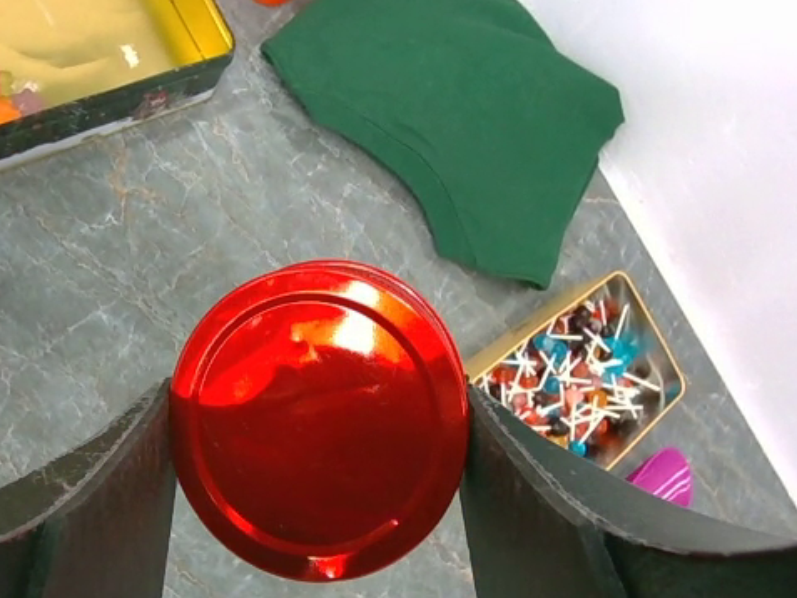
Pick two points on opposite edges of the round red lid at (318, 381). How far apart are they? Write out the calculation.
Real span ≈ 6.6 cm
Endpoints: (312, 261), (328, 580)
Span in the image = sqrt((328 - 312)^2 + (580 - 261)^2) = 319 px
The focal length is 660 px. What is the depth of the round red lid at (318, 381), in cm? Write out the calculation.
Depth = focal length * real span / span in the image = 660 * 6.6 / 319 = 13.7 cm
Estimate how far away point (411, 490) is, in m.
0.132
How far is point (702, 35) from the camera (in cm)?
50.1
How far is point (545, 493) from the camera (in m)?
0.087
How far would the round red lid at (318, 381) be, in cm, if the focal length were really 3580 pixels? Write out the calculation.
Depth = focal length * real span / span in the image = 3580 * 6.6 / 319 = 74.1 cm
